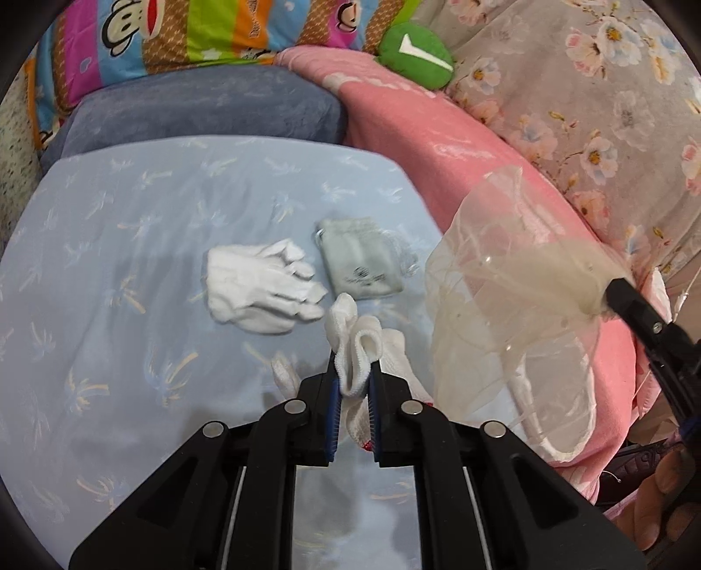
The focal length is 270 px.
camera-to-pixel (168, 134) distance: 0.353 metres.
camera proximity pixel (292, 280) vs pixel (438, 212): Pixel (292, 280).
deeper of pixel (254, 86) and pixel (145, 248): Pixel (254, 86).
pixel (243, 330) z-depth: 0.206 metres.
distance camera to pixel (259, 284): 0.212 metres.
